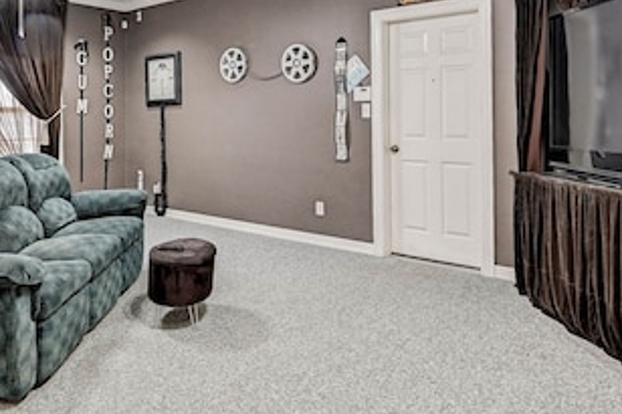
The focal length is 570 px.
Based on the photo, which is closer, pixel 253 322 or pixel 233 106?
pixel 253 322

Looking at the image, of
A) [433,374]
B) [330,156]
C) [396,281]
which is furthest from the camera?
[330,156]

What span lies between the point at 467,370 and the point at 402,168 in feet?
7.68

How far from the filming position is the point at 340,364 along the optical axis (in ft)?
10.2

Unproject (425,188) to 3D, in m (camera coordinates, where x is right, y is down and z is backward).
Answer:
(0.91, -0.19, -5.13)

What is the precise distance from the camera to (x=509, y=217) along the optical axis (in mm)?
4688

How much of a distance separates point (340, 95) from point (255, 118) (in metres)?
1.06

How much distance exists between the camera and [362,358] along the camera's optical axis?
321 centimetres

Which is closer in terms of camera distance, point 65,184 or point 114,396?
point 114,396

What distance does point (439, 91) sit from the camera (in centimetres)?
491

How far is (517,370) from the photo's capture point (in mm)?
3213

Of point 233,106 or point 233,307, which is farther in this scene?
point 233,106

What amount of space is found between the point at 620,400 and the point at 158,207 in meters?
5.00

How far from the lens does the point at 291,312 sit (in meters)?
3.81

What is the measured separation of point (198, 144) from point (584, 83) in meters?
3.94

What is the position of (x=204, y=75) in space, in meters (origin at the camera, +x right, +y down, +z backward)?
(-1.20, -1.49, -6.20)

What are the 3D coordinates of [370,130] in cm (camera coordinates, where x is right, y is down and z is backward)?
(49, -70, -519)

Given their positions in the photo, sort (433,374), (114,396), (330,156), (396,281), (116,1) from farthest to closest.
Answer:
(116,1) > (330,156) > (396,281) > (433,374) > (114,396)

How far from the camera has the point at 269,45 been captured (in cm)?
566

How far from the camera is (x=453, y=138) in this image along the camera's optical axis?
4.91 meters

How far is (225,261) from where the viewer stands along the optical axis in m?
4.88

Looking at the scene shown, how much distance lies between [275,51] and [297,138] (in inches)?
35.9

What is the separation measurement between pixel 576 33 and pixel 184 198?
435cm
